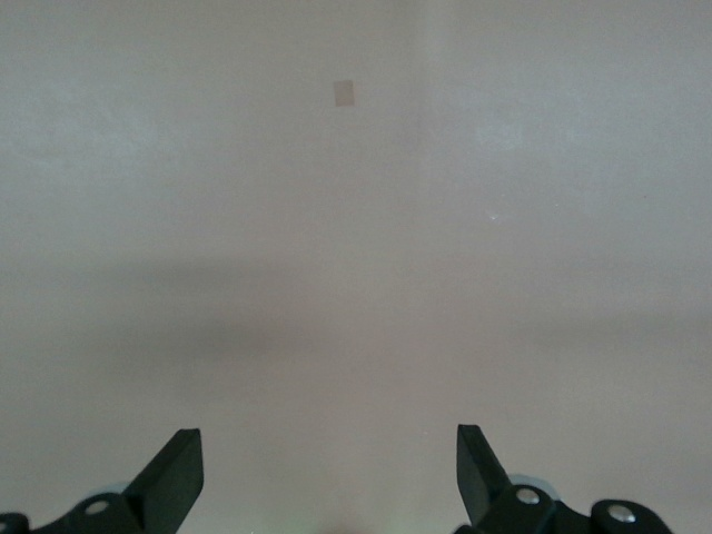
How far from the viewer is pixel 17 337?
589 millimetres

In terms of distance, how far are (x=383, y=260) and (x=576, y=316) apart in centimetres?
27.5

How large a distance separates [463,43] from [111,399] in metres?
0.667

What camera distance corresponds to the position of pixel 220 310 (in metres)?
0.583

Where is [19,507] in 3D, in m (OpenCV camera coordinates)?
(-0.508, 0.353, 0.642)

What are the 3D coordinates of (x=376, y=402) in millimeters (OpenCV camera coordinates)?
(24, 184, 610)

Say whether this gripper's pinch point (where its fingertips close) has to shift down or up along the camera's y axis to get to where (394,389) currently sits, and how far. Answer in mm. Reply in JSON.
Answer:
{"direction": "down", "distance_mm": 104}

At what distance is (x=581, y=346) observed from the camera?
23.32 inches

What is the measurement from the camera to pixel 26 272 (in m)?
0.571

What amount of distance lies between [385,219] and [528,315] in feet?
0.770

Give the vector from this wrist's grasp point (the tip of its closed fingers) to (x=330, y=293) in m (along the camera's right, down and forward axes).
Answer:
(-0.028, -0.034, 0.413)

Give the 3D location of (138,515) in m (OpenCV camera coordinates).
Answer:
(-0.058, 0.064, 0.112)

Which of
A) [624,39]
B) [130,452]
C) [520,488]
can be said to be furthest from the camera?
[130,452]

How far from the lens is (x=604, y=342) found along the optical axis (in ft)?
1.938

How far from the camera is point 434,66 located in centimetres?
51.9

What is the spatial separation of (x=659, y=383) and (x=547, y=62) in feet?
1.516

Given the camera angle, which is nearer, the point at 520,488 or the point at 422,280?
the point at 520,488

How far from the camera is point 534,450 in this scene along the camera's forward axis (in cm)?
62.5

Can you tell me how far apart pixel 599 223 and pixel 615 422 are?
29.2 cm

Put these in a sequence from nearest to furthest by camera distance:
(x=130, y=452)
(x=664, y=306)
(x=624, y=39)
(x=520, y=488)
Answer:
(x=520, y=488)
(x=624, y=39)
(x=664, y=306)
(x=130, y=452)

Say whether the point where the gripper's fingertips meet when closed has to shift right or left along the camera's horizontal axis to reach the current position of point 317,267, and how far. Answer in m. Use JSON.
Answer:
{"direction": "left", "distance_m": 0.045}

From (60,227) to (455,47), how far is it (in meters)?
0.551

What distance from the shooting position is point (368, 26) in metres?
0.510

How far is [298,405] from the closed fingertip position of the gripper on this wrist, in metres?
0.471

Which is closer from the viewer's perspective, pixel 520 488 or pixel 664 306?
pixel 520 488

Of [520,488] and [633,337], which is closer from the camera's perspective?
[520,488]

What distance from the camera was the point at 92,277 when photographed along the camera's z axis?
57.3 centimetres
